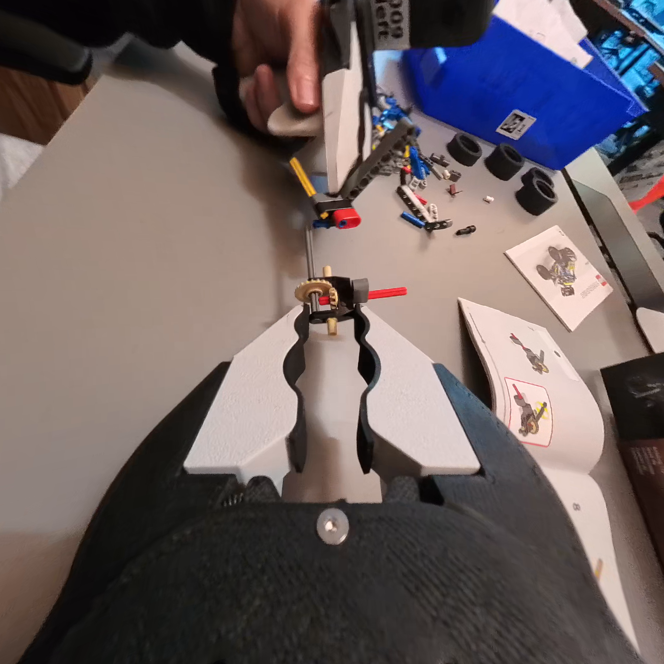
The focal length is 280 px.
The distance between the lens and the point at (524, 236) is 33.1 cm.
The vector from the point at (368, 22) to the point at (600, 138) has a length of 42.1 cm.
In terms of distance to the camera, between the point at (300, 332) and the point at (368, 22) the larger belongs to the point at (368, 22).
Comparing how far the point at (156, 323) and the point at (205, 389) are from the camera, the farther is the point at (156, 323).
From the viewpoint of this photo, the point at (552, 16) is 41.7 cm away.
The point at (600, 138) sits 40.0 cm from the camera.
